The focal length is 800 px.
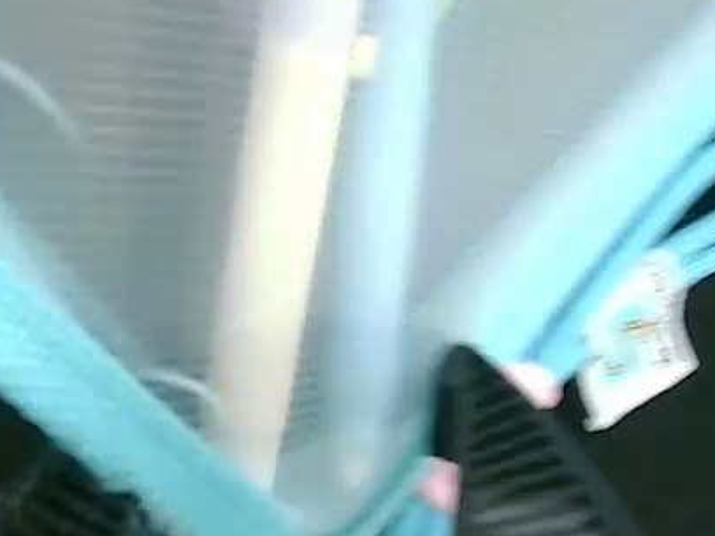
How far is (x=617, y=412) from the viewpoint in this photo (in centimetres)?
18.7

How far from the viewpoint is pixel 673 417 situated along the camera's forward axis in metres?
0.198

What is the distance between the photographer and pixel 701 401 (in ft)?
0.663

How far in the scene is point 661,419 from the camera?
19.5 centimetres

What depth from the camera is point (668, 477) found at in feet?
0.655

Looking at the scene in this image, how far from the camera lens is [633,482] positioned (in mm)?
193

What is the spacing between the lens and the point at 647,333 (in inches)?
7.44

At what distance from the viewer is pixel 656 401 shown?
194mm

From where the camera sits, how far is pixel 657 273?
188 millimetres
